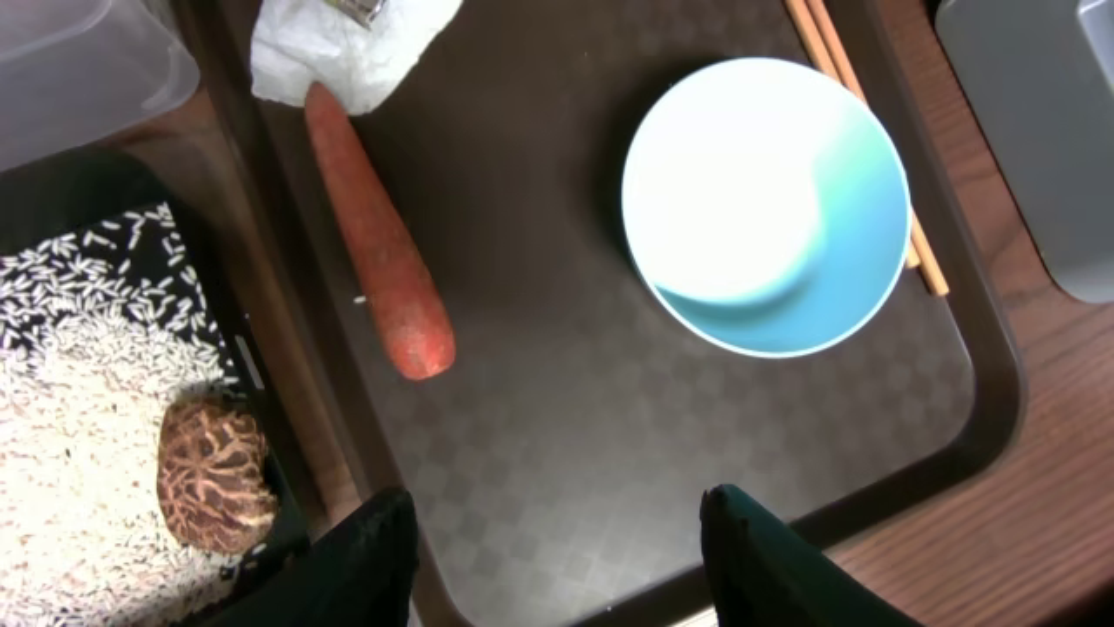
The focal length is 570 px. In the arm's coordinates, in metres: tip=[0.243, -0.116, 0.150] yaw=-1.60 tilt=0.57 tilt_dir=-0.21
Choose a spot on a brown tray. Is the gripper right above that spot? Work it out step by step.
Brown tray: pixel (554, 450)
Spot straight below the gripper: (516, 426)
Offset right in the image ~ 0.017 m
Offset up in the image ~ -0.010 m
Image right, in the arm's axes = (cos(yaw), sin(yaw)) = (cos(-1.60), sin(-1.60)) = (-0.029, -1.000)
Image up, in the arm's axes = (-sin(yaw), cos(yaw)) = (1.000, -0.029)
Move = offset right * image right + offset up * image up = 0.017 * (-0.029, -1.000) + (-0.010) * (1.000, -0.029) = (-0.010, -0.017) m
Target = tip + move = (0.243, -0.116) + (-0.010, -0.017) = (0.233, -0.133) m
Length of the move = sqrt((-0.010)**2 + (-0.017)**2) = 0.01972 m
Lined up (within 0.02 m)? 0.01972 < 0.02, so yes
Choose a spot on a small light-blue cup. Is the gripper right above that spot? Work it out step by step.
Small light-blue cup: pixel (702, 159)
Spot straight below the gripper: (516, 426)
Offset right in the image ~ 0.083 m
Offset up in the image ~ 0.123 m
Image right, in the arm's axes = (cos(yaw), sin(yaw)) = (cos(-1.60), sin(-1.60)) = (-0.029, -1.000)
Image up, in the arm's axes = (-sin(yaw), cos(yaw)) = (1.000, -0.029)
Move = offset right * image right + offset up * image up = 0.083 * (-0.029, -1.000) + 0.123 * (1.000, -0.029) = (0.121, -0.087) m
Target = tip + move = (0.243, -0.116) + (0.121, -0.087) = (0.364, -0.203) m
Length of the move = sqrt(0.121**2 + (-0.087)**2) = 0.149 m
Lined up (within 0.02 m)? 0.149 >= 0.02, so no
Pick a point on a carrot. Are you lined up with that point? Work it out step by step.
Carrot: pixel (395, 281)
Spot straight below the gripper: (516, 426)
Offset right in the image ~ -0.050 m
Offset up in the image ~ 0.060 m
Image right, in the arm's axes = (cos(yaw), sin(yaw)) = (cos(-1.60), sin(-1.60)) = (-0.029, -1.000)
Image up, in the arm's axes = (-sin(yaw), cos(yaw)) = (1.000, -0.029)
Move = offset right * image right + offset up * image up = -0.050 * (-0.029, -1.000) + 0.060 * (1.000, -0.029) = (0.061, 0.048) m
Target = tip + move = (0.243, -0.116) + (0.061, 0.048) = (0.304, -0.068) m
Length of the move = sqrt(0.061**2 + 0.048**2) = 0.078 m
Lined up (within 0.02 m)? 0.078 >= 0.02, so no
